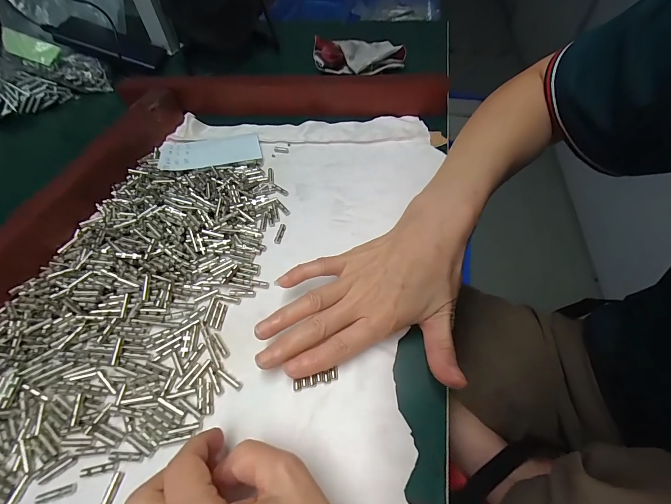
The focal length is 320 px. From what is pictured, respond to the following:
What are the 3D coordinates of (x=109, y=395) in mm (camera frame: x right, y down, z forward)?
(-153, 97, 218)

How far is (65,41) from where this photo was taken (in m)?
0.442

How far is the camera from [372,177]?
32.7cm

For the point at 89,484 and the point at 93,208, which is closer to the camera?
the point at 89,484

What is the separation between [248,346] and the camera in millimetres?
235

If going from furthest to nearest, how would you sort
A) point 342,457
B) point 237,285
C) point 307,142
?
point 307,142, point 237,285, point 342,457

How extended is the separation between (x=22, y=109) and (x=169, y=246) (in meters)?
0.350

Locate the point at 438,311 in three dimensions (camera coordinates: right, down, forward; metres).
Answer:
(0.069, 0.040, 0.216)

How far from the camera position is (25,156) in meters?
0.436

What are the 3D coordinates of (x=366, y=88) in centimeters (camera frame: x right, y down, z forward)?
(3.4, -18.3, 36.0)

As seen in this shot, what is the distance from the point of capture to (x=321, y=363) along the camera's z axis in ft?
0.692

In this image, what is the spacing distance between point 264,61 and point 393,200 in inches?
15.54

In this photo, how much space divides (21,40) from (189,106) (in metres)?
0.255

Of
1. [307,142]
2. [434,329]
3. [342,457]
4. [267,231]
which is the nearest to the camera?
[342,457]

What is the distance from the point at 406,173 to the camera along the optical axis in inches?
12.97

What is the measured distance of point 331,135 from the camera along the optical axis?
37.0cm

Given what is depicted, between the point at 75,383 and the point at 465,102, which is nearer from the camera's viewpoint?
the point at 75,383

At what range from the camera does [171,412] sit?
20.9cm

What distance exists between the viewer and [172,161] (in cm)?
33.8

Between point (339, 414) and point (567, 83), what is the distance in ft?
0.978

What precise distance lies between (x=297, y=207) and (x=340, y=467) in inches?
8.40

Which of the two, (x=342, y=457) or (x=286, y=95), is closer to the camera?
(x=342, y=457)

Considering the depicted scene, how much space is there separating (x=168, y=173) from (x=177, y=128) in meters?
0.102
